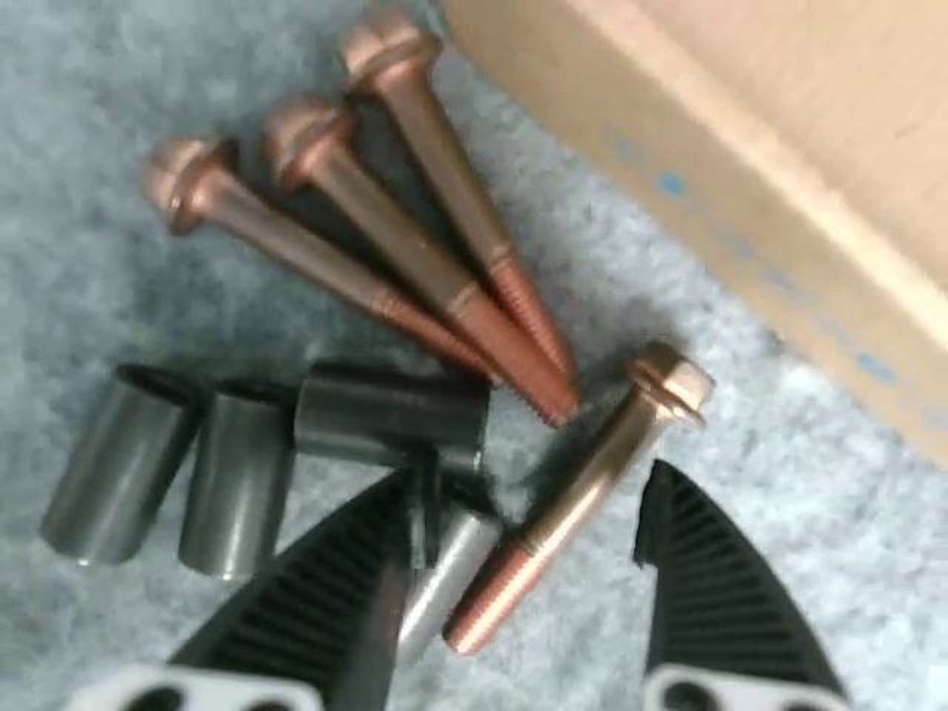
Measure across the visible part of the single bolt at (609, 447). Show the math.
Actual span ≈ 6.5 cm
Opposite edges: (461, 598), (694, 362)
Span in the image = √((694 - 461)² + (598 - 362)²) = 332 px
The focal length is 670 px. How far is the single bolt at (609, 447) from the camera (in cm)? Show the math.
Distance from the camera = focal length × actual span / span in the image = 670 × 6.5 / 332 = 13.1 cm
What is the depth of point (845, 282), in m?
0.088
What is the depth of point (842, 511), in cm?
13.9
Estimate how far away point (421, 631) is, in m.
0.126
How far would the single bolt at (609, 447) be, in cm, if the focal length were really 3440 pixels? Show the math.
Distance from the camera = focal length × actual span / span in the image = 3440 × 6.5 / 332 = 67.3 cm
